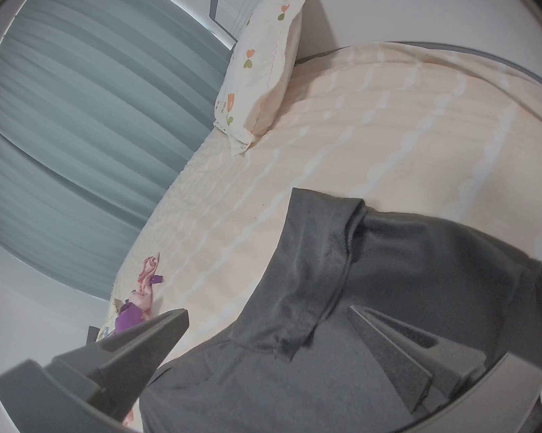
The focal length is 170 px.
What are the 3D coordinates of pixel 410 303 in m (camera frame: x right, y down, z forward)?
(0.088, 0.053, 0.082)

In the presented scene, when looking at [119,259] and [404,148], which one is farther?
[119,259]

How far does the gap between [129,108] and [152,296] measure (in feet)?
4.132

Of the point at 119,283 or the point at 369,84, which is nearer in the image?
the point at 369,84

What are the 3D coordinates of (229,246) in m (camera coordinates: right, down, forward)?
(-0.060, 0.044, 0.243)

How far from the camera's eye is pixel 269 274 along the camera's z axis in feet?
0.526

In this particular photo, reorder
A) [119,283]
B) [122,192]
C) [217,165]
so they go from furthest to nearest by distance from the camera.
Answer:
[122,192], [119,283], [217,165]

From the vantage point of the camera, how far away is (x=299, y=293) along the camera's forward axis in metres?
0.128

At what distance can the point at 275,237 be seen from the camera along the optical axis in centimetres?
19.3

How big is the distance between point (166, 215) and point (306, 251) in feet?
2.235

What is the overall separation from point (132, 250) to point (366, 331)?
1.399m

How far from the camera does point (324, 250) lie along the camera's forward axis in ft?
0.428

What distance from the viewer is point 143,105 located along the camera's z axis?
87.8cm

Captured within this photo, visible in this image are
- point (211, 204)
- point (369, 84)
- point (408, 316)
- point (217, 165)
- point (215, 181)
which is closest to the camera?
point (408, 316)

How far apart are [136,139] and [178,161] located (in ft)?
1.183

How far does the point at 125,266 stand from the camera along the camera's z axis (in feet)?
3.280

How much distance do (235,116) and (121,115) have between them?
1.173 m

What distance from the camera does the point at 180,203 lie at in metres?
0.556

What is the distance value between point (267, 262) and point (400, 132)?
8.20 inches

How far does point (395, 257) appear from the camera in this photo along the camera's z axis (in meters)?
0.100

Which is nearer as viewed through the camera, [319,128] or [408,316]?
[408,316]

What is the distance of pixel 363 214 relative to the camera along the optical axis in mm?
122

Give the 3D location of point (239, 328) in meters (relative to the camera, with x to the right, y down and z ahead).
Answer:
(-0.029, 0.105, 0.142)
